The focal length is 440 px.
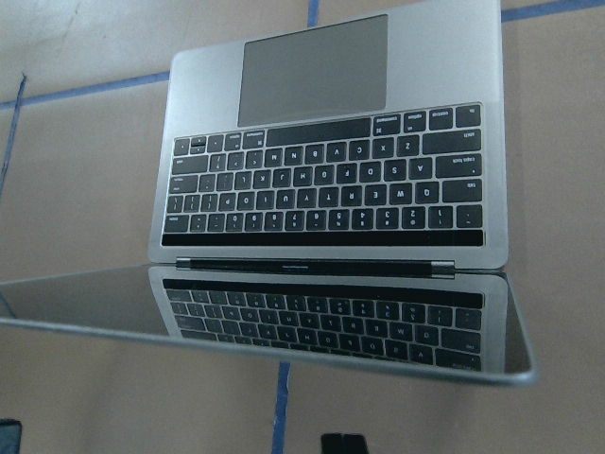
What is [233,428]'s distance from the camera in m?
0.349

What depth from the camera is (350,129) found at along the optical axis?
0.353m

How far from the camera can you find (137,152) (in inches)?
17.75

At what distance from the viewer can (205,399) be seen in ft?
1.193

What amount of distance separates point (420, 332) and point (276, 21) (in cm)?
35.2

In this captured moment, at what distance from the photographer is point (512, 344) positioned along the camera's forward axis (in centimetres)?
13.6

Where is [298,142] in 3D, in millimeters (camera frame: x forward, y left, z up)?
(369, 5, 70)

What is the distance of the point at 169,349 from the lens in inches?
15.20

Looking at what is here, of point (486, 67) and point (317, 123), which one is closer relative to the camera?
point (486, 67)

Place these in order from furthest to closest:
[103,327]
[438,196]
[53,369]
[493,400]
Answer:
1. [53,369]
2. [438,196]
3. [493,400]
4. [103,327]

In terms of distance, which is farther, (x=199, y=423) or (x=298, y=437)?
(x=199, y=423)

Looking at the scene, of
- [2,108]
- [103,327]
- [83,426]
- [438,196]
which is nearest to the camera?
[103,327]

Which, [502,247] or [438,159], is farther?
[438,159]

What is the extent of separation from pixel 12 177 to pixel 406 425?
51.4cm

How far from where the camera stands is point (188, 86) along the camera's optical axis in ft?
1.412

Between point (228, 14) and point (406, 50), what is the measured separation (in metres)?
0.198

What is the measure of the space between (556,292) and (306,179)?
0.196m

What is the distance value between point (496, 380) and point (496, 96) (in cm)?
26.1

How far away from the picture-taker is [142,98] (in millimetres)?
465

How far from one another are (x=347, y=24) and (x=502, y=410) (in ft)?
1.048

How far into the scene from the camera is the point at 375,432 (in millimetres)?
306

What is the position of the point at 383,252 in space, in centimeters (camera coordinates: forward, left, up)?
(32.1, -5.8, -1.9)

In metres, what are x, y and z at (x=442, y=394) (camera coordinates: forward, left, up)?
(0.295, -0.094, -0.114)
